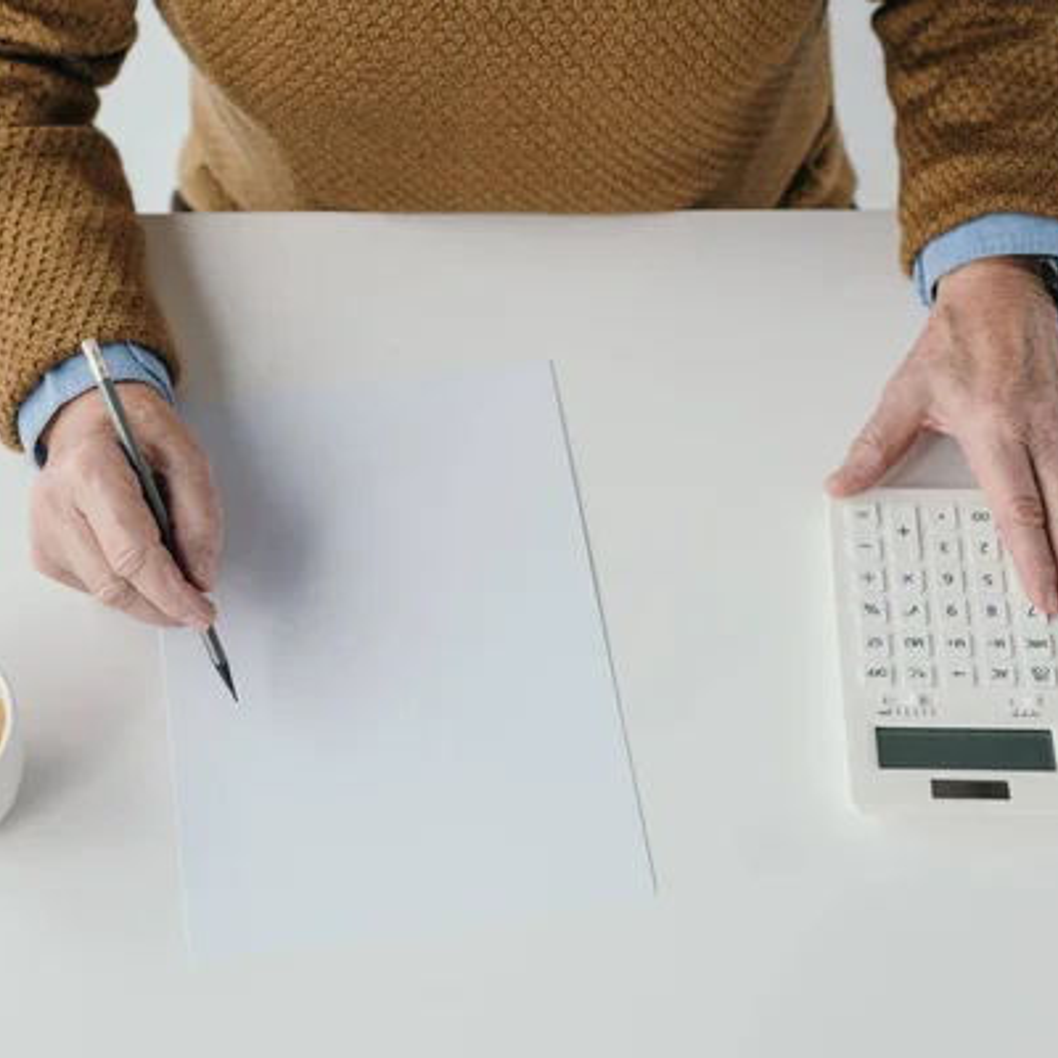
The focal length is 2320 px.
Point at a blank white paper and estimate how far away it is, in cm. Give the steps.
Location: (400, 670)
Opposite edges: (390, 935), (411, 379)
Span in the image = sqrt((411 - 390)^2 + (935 - 379)^2) = 556 px
Actual span ≈ 27.7 cm
Distance = focal length * actual span / span in the image = 2320 * 27.7 / 556 = 115.6 cm
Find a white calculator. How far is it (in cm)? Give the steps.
Location: (950, 665)
Opposite edges: (876, 490), (1014, 813)
Span in the image = sqrt((1014 - 876)^2 + (813 - 490)^2) = 351 px
Actual span ≈ 17.5 cm
Distance = focal length * actual span / span in the image = 2320 * 17.5 / 351 = 115.7 cm
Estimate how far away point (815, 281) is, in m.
1.290
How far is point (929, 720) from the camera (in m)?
1.147
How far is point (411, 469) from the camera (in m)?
1.222
